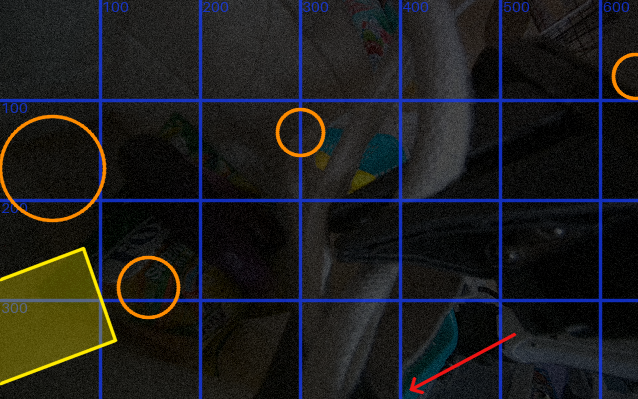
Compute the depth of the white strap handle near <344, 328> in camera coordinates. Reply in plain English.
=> In camera coordinates, the white strap handle near <344, 328> has a depth of 68 mm.
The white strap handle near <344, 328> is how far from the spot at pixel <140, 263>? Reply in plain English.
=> The vector from the spot at pixel <140, 263> to the white strap handle near <344, 328> has a length of 186 mm.
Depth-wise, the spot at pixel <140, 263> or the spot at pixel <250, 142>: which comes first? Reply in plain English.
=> For the spot at pixel <140, 263> versus the spot at pixel <250, 142>, closer to the camera is the spot at pixel <140, 263>.
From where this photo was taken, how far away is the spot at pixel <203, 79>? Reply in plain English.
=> Looking through the camera, the spot at pixel <203, 79> is about 185 mm away.
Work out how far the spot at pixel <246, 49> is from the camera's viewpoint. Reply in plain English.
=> From where the picture was taken, the spot at pixel <246, 49> is about 153 mm away.
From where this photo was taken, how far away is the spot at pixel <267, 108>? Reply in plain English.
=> The range from the camera to the spot at pixel <267, 108> is 189 mm.
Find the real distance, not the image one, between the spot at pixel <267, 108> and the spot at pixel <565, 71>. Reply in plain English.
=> The distance of the spot at pixel <267, 108> from the spot at pixel <565, 71> is about 173 mm.
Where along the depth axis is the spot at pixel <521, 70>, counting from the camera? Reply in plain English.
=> The camera is separated from the spot at pixel <521, 70> by 69 mm.
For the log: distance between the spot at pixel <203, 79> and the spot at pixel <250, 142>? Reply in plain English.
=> The segment joining the spot at pixel <203, 79> and the spot at pixel <250, 142> has a length of 66 mm.
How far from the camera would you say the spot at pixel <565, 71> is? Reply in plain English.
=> In camera coordinates, the spot at pixel <565, 71> has a depth of 67 mm.
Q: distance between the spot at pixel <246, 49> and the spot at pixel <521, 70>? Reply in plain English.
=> The vector from the spot at pixel <246, 49> to the spot at pixel <521, 70> has a length of 153 mm.
